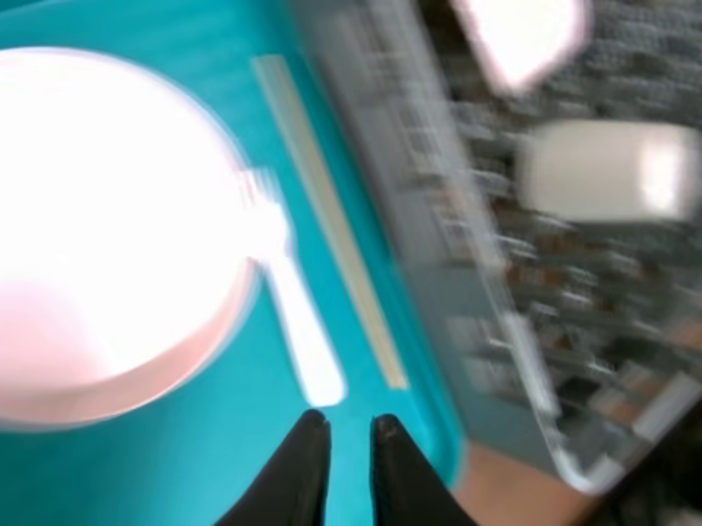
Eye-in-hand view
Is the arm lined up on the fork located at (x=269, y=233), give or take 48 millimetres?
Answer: No
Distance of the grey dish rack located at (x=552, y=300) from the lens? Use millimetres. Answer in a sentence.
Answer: The depth is 382 millimetres.
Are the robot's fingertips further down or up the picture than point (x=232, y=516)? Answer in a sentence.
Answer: In the picture, the robot's fingertips appear further up.
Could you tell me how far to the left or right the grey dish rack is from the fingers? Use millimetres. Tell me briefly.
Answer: Estimate: 162 millimetres right.
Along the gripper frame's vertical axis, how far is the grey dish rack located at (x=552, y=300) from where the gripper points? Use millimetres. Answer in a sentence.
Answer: Shift 122 millimetres down.
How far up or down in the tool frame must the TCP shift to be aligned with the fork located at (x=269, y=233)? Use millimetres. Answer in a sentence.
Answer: Move the gripper 40 millimetres down.
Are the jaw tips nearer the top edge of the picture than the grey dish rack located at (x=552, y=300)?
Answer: No.
